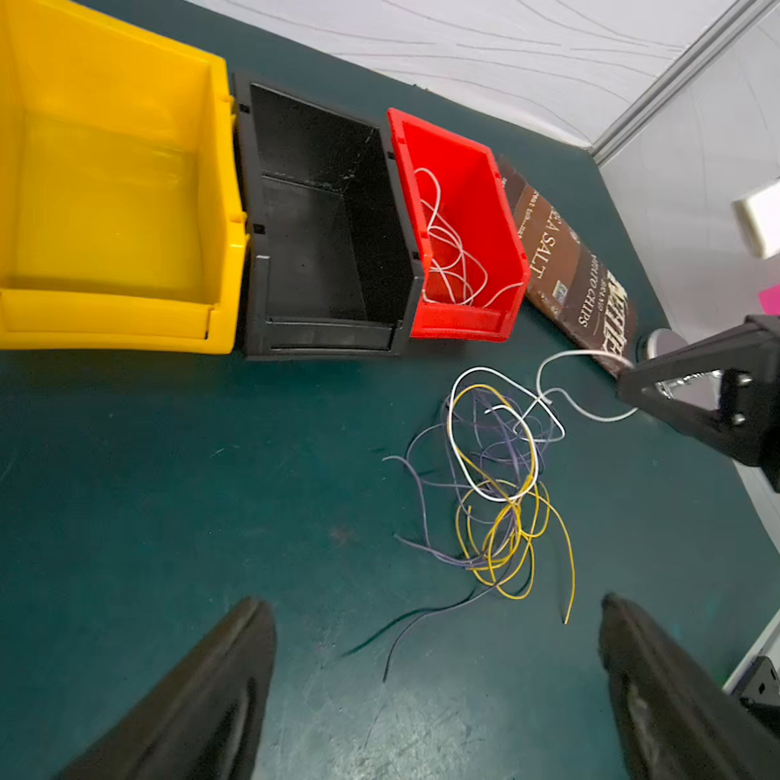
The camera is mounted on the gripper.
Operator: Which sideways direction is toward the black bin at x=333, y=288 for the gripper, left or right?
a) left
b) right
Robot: a
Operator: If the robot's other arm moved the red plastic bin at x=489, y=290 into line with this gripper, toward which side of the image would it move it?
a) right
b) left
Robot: b
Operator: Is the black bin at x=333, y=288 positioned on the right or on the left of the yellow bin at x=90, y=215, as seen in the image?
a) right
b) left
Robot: a
